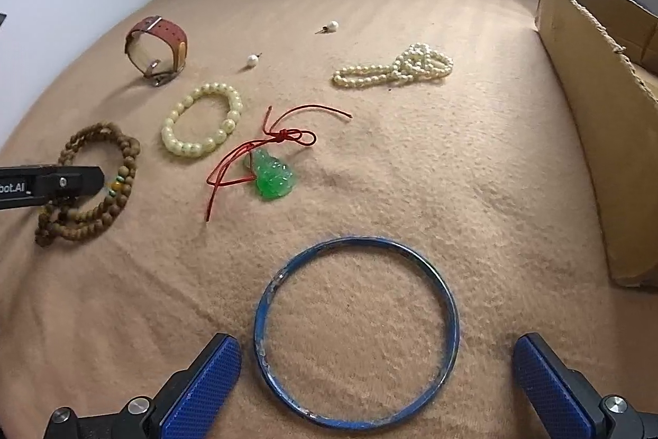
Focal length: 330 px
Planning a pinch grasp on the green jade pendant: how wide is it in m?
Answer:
The true width of the green jade pendant is 0.016 m.
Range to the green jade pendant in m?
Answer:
Looking through the camera, the green jade pendant is about 0.137 m away.
